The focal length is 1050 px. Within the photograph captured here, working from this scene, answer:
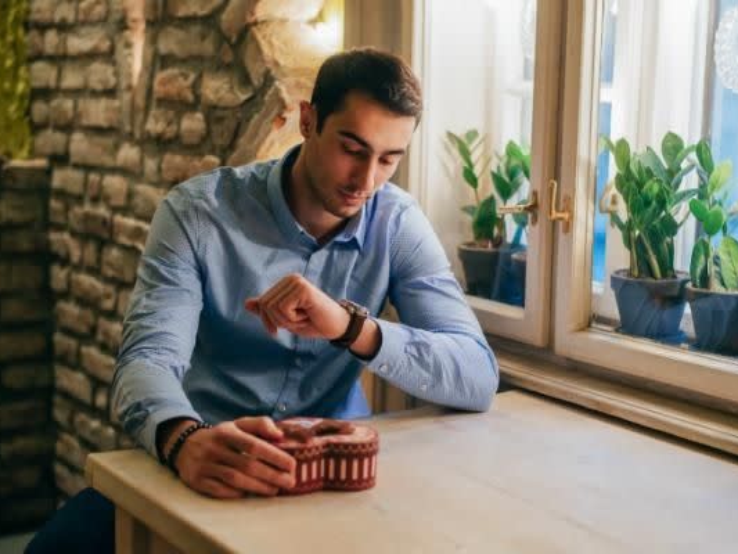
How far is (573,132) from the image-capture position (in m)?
2.03

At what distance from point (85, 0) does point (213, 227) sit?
149 cm

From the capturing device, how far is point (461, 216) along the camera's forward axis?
2.47m

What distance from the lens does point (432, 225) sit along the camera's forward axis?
96.4 inches

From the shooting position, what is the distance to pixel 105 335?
3218 mm

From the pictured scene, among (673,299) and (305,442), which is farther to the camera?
(673,299)

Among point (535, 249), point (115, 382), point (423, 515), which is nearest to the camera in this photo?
point (423, 515)

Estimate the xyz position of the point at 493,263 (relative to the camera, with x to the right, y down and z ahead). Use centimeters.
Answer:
(28, -3, 238)

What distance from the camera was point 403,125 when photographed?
186 cm

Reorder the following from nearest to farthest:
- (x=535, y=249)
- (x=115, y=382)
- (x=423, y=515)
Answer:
(x=423, y=515) → (x=115, y=382) → (x=535, y=249)

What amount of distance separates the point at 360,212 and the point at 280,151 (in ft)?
1.76

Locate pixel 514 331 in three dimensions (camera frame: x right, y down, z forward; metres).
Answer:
(0.31, 0.12, 2.23)

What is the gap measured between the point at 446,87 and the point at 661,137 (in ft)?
1.89

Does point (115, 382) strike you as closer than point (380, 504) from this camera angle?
No

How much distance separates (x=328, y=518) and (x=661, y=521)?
45 cm

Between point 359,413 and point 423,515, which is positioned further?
point 359,413

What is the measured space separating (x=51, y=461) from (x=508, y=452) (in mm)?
2418

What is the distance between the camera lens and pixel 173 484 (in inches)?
60.0

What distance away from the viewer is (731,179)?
1.90 m

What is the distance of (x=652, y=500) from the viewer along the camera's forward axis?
4.96ft

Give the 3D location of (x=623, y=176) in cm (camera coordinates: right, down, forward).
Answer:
(49, -19, 203)

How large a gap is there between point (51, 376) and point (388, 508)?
2461 millimetres

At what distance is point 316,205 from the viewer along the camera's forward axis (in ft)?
6.64
